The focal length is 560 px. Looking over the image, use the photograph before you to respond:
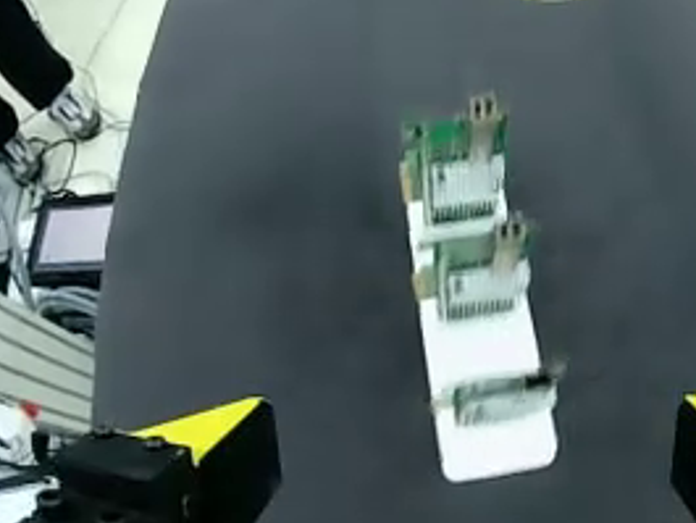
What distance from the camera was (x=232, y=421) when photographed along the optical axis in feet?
0.36

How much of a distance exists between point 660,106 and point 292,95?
0.36 meters

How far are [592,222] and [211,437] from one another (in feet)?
1.30

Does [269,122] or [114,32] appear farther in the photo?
[114,32]

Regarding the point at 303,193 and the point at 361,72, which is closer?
the point at 303,193

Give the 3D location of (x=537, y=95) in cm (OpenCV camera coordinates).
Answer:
(17.3, -15.5, 48.0)

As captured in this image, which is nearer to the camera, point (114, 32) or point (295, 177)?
point (295, 177)

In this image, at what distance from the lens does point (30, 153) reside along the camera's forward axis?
5.124 ft

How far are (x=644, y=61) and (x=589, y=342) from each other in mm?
304

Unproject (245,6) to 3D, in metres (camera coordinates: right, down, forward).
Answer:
(-0.133, -0.290, 0.598)

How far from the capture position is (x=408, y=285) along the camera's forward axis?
0.43 m

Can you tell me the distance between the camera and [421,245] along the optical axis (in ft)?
1.43

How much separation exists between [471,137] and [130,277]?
32.9cm

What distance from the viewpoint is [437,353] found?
1.321 feet

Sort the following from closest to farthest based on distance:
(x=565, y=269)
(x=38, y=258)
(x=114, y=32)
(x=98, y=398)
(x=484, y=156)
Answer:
(x=484, y=156), (x=565, y=269), (x=98, y=398), (x=38, y=258), (x=114, y=32)

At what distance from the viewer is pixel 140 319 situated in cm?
46.3

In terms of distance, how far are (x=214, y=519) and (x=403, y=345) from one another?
0.33m

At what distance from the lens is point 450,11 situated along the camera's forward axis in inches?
21.33

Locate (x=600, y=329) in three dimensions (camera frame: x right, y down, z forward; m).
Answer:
(0.188, 0.055, 0.388)

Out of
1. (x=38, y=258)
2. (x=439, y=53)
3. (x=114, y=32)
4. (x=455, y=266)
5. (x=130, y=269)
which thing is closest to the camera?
(x=455, y=266)

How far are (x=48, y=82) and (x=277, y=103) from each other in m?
1.32

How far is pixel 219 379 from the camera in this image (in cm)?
43.0

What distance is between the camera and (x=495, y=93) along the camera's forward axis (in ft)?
1.61
